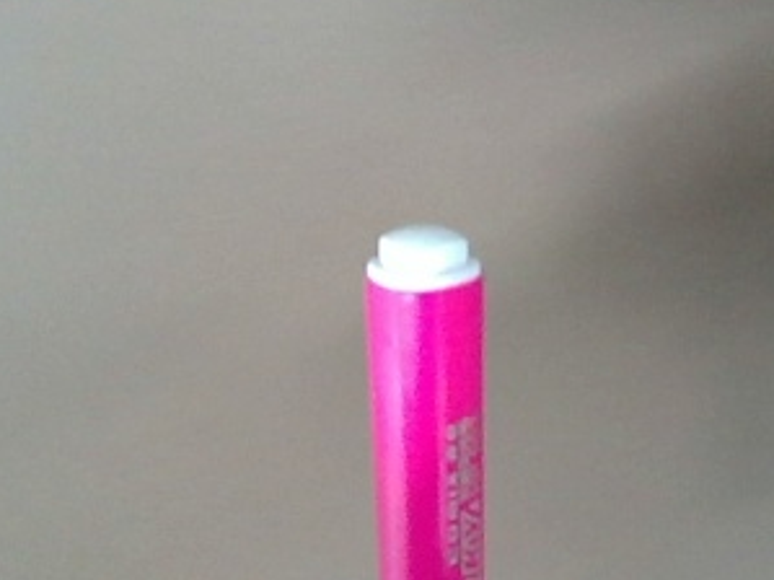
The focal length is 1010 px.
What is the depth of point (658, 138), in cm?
24.6
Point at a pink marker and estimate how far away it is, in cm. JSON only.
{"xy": [420, 278], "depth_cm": 12.8}
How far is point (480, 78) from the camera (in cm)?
24.3
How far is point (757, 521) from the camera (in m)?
0.299
